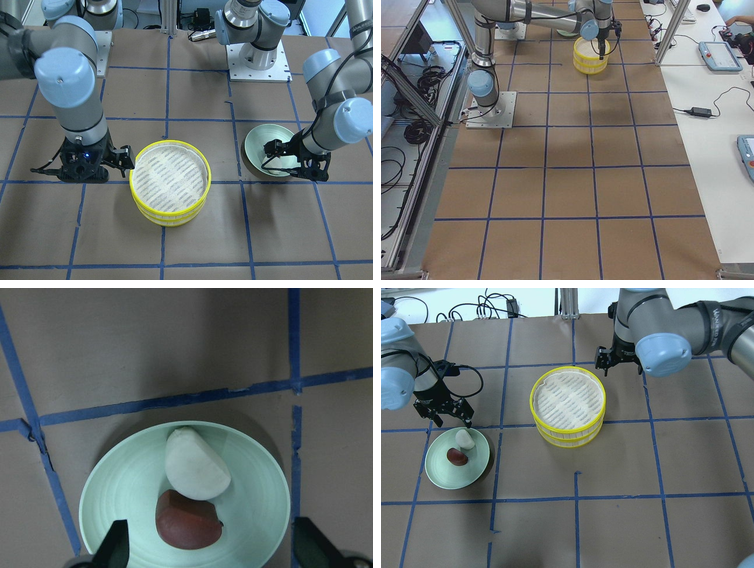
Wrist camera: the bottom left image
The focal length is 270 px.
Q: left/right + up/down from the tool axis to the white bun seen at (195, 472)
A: 0.6 centimetres to the left, 1.5 centimetres up
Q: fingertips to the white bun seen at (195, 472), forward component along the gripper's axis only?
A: 6.2 centimetres
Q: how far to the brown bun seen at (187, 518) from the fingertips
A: 8.1 centimetres
